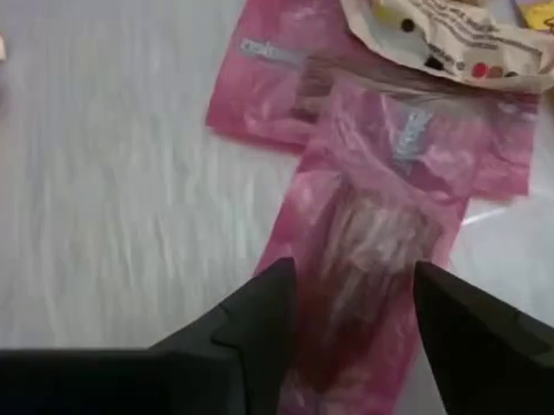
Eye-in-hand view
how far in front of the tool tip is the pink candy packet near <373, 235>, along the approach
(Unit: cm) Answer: 0.9 centimetres
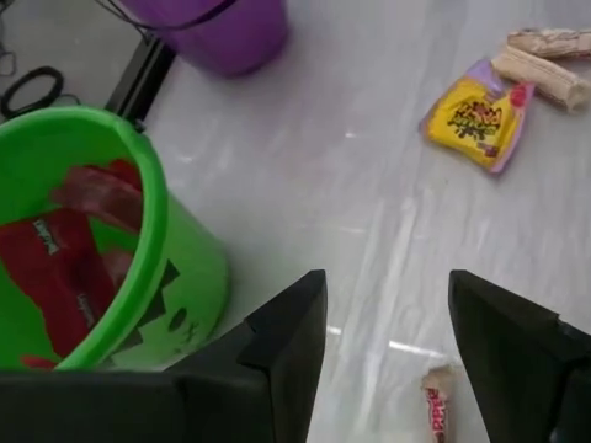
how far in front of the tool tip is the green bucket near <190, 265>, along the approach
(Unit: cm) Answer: 11.8 centimetres
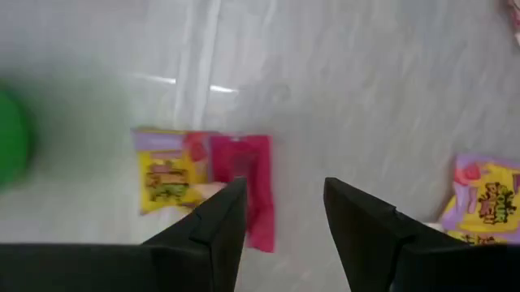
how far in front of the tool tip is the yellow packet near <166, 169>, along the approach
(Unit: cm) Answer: 10.2 centimetres
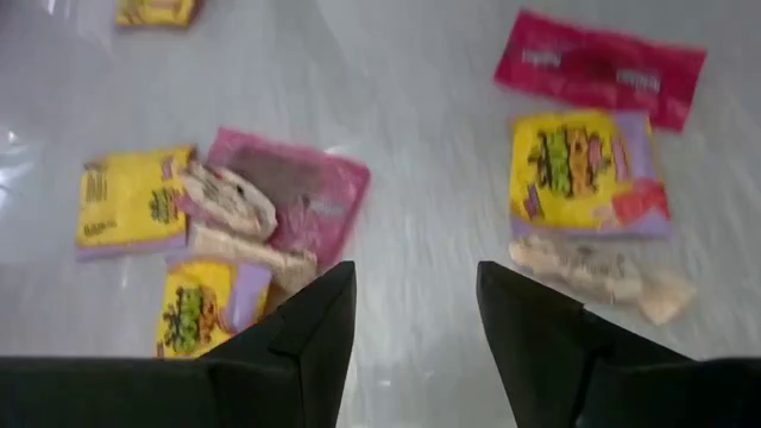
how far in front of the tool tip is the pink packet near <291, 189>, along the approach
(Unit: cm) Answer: 13.2 centimetres
